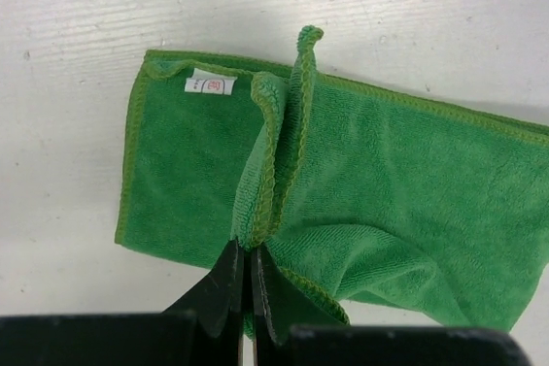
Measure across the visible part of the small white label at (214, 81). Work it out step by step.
Physical span ≈ 2.7 cm
Edges: (187, 80), (233, 83)
Span in pixels = √((233 − 187)² + (83 − 80)²) = 46 px
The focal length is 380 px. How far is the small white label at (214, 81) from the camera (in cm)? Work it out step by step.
Depth = focal length × physical span ÷ span in pixels = 380 × 2.7 ÷ 46 = 22.3 cm
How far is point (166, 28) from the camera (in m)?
0.22
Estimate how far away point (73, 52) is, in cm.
22.4
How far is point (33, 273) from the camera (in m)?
0.29
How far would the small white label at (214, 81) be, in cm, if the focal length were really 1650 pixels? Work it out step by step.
Depth = focal length × physical span ÷ span in pixels = 1650 × 2.7 ÷ 46 = 96.8 cm
